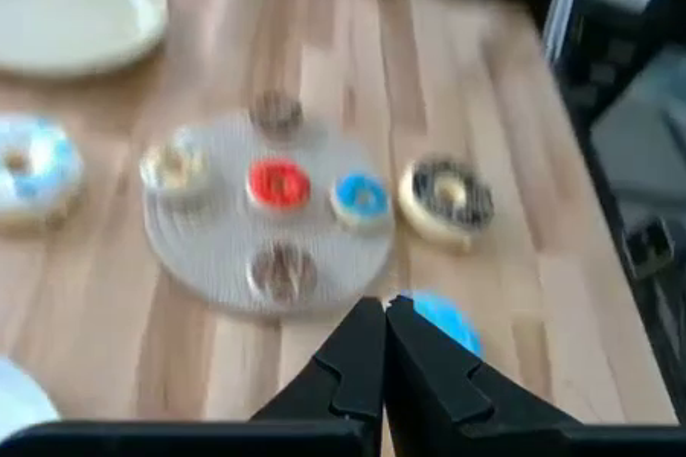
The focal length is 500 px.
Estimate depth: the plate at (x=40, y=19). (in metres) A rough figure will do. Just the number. 0.45
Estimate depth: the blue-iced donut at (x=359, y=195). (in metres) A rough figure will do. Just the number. 0.41
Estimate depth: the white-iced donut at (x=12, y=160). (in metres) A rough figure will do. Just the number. 0.34
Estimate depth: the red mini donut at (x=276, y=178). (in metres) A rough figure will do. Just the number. 0.39
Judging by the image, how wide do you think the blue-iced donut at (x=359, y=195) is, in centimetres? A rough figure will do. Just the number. 5
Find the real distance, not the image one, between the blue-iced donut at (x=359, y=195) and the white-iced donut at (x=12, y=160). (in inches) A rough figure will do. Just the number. 10
